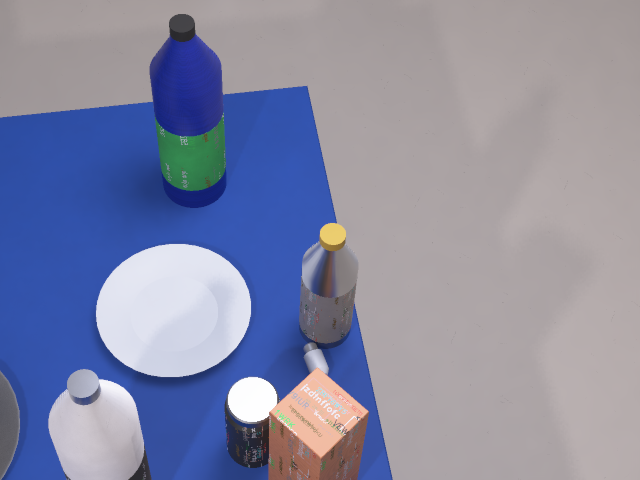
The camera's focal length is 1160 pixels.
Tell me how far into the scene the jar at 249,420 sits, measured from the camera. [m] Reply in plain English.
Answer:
The range from the camera to the jar at 249,420 is 1.28m.
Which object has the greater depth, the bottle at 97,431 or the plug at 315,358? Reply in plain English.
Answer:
As for the bottle at 97,431 and the plug at 315,358, the farther away is the plug.
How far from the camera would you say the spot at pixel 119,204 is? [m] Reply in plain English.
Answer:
Relative to the camera, the spot at pixel 119,204 sits at a depth of 1.58m.
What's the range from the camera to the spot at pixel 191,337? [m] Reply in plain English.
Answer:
Looking through the camera, the spot at pixel 191,337 is about 1.47m away.
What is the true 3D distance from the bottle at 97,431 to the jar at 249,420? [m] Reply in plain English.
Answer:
Measured in 3D, the distance from the bottle at 97,431 to the jar at 249,420 is 0.21m.
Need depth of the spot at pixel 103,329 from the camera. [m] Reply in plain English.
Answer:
In camera coordinates, the spot at pixel 103,329 has a depth of 1.46m.
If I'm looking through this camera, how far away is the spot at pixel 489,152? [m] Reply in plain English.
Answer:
The distance from the camera to the spot at pixel 489,152 comes out to 2.55m.
